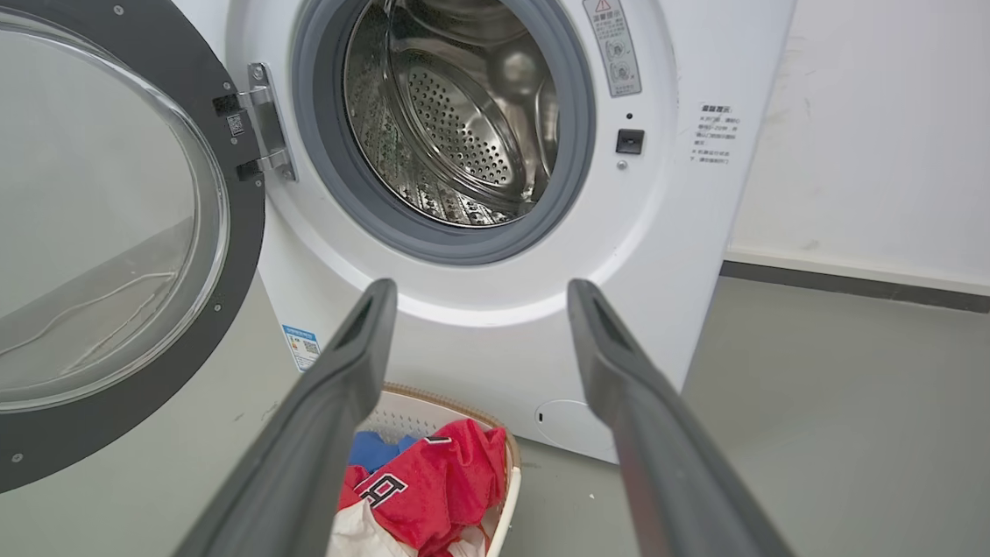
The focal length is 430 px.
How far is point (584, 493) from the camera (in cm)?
60.6
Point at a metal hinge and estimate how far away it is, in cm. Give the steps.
Location: (257, 100)
Edges: (248, 65), (277, 172)
Size in the image = √((277 − 248)² + (172 − 65)²) = 111 px
Actual size ≈ 12.4 cm
Depth = focal length × actual size / size in the image = 430 × 12.4 / 111 = 48.0 cm
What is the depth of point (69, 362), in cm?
42.1
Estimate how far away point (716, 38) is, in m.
0.312
